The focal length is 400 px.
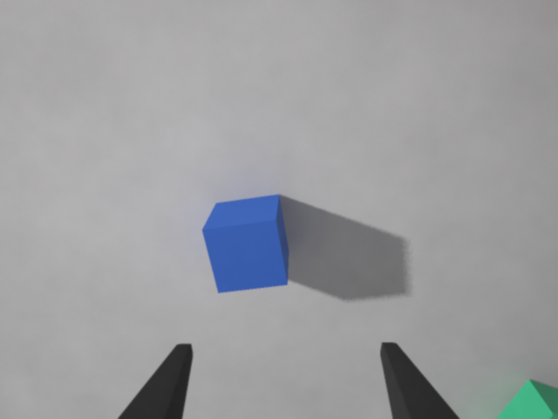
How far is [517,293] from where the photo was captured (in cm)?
26.2

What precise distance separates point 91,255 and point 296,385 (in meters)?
0.174

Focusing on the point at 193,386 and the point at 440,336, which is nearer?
the point at 440,336

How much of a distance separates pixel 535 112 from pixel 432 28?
0.244ft

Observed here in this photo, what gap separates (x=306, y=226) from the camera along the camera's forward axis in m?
0.251

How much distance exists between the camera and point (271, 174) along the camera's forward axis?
239 millimetres

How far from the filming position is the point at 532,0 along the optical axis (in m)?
0.200

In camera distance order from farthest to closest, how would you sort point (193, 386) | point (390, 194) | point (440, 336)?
point (193, 386)
point (440, 336)
point (390, 194)

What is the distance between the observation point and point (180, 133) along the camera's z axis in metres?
0.232

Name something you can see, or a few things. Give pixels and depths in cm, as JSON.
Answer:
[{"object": "block", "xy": [248, 243], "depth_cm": 21.3}]

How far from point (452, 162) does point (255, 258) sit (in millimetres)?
126

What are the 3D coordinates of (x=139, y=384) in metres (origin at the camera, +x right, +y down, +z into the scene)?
(-0.106, 0.133, 0.306)

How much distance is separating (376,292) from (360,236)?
0.043 metres

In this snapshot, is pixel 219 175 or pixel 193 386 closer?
pixel 219 175

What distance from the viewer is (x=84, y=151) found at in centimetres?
23.9

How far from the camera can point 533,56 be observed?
20.9cm

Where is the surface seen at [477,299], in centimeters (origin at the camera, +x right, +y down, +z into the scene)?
(13.1, 6.0, 26.5)

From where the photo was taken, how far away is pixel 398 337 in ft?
0.917
